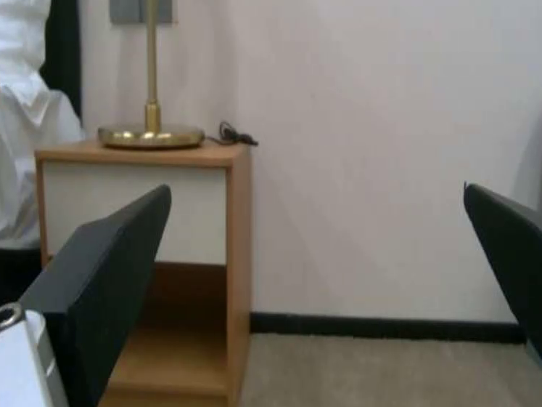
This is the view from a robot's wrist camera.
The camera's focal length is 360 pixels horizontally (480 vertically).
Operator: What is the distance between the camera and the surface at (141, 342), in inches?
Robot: 35.4 inches
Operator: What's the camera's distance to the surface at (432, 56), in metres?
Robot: 0.942 metres
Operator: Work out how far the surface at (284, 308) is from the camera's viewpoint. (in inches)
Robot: 42.5 inches
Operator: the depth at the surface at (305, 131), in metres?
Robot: 0.999 metres
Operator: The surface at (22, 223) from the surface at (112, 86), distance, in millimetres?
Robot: 397 millimetres
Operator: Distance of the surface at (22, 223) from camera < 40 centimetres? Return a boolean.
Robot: False
